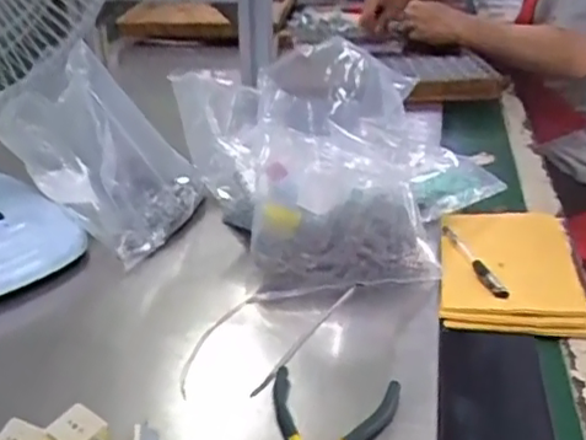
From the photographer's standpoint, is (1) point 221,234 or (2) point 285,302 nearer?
(2) point 285,302

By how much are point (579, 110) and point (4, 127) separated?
3.549 ft

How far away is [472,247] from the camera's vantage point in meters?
0.764

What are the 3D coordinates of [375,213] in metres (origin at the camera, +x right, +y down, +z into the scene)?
(0.076, -0.006, 0.648)

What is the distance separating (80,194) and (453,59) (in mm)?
701

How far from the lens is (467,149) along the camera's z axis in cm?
103.2

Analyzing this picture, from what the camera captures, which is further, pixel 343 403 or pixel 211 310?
pixel 343 403

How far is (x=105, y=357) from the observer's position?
2.420 ft

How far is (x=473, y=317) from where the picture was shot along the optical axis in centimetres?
62.5

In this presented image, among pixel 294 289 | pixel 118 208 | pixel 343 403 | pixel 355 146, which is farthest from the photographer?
pixel 355 146

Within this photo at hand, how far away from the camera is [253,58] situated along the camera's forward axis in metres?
1.011

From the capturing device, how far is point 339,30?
1679 mm

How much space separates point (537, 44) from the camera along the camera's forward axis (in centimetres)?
102.4

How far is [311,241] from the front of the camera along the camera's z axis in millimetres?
656

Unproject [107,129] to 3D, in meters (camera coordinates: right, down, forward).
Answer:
(-0.198, -0.097, 0.747)

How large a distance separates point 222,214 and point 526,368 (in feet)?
1.227

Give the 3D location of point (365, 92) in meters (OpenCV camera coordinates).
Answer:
(0.076, -0.133, 0.734)

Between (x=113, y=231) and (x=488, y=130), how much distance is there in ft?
1.988

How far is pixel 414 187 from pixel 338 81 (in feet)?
0.555

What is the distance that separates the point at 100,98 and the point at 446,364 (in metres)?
0.444

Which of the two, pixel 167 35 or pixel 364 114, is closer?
pixel 364 114

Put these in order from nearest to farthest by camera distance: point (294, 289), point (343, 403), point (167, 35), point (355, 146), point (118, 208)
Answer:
1. point (294, 289)
2. point (118, 208)
3. point (343, 403)
4. point (355, 146)
5. point (167, 35)

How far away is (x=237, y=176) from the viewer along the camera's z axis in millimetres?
725
